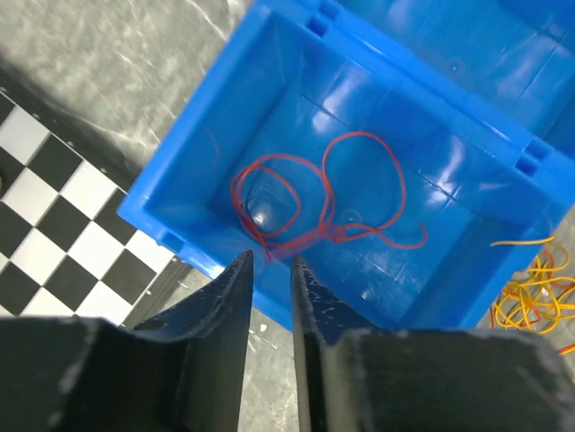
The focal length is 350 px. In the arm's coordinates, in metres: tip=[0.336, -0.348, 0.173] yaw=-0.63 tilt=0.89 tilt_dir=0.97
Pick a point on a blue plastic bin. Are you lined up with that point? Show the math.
Blue plastic bin: pixel (304, 74)
Where the gripper would land if it went straight down: (287, 241)
Offset right in the picture ≈ 0.013 m
Offset up in the picture ≈ 0.123 m
Picture right, in the arm's axes = (cos(yaw), sin(yaw)) = (cos(-0.63), sin(-0.63)) = (0.808, -0.589)
Picture up, in the arm's axes = (-sin(yaw), cos(yaw)) = (0.589, 0.808)
Move = offset right × picture right + offset up × picture up = 0.013 × (0.808, -0.589) + 0.123 × (0.589, 0.808) = (0.083, 0.092) m
Target = tip + move = (0.336, -0.348) + (0.083, 0.092) = (0.419, -0.256) m
Length of the move = √(0.083² + 0.092²) = 0.124 m
Lined up (within 0.02 m)? 0.124 ≥ 0.02, so no
